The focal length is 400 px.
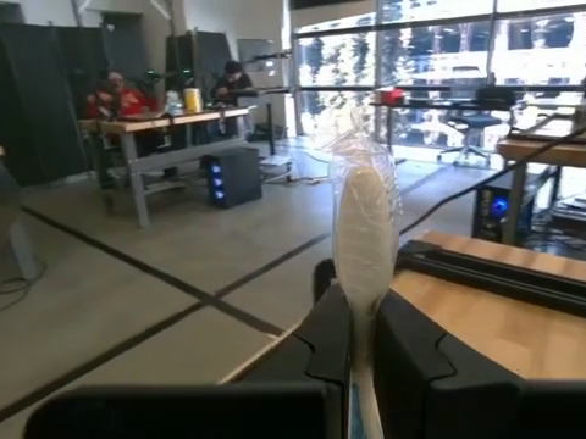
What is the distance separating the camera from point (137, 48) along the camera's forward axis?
16.966ft

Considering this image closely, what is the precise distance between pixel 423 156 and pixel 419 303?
14.448ft

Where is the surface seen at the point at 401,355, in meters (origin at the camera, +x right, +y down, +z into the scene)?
(0.019, 0.024, 0.068)

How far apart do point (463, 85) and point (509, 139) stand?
278.4 centimetres

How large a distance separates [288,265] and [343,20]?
385.2 centimetres

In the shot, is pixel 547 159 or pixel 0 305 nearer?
pixel 547 159

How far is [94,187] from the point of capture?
487.8cm

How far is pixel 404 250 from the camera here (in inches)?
27.09

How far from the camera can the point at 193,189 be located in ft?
14.764

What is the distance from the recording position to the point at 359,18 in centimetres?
498.7

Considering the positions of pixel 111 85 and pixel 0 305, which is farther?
pixel 111 85

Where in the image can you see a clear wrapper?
[359,214]

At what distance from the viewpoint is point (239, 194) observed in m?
3.877

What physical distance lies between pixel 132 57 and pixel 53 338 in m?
4.133

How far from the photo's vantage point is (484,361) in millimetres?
62

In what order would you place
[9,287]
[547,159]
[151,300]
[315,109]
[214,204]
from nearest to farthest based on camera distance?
[547,159] < [151,300] < [9,287] < [214,204] < [315,109]

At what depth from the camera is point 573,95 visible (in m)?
3.396

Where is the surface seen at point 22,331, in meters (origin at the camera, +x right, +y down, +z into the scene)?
(-1.424, 0.591, 2.180)
